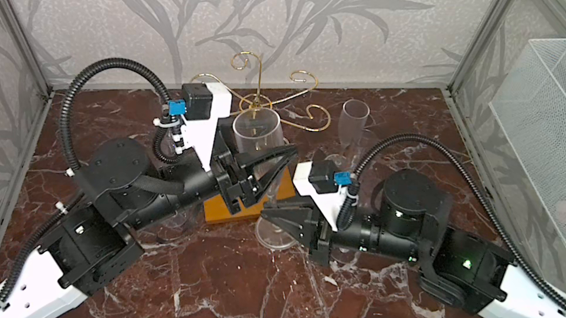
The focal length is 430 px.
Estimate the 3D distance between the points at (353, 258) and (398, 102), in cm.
49.6
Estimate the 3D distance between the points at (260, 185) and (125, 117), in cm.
76.2
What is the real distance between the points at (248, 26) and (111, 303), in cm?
72.6
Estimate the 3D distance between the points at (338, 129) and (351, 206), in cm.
46.1
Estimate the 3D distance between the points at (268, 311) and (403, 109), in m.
0.67
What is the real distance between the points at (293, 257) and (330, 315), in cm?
13.3
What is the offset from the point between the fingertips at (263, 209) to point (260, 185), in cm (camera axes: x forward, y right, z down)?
-11.2, -1.1, -4.9
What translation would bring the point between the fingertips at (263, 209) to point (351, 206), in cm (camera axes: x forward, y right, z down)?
-9.3, 9.7, -2.2
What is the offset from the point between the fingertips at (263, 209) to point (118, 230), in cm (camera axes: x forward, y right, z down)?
-15.4, -16.2, -0.8
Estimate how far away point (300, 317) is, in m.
0.84
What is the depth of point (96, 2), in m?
1.07
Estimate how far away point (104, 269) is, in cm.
44.6
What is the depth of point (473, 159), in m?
1.11
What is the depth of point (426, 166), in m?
1.06
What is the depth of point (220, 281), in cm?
88.9
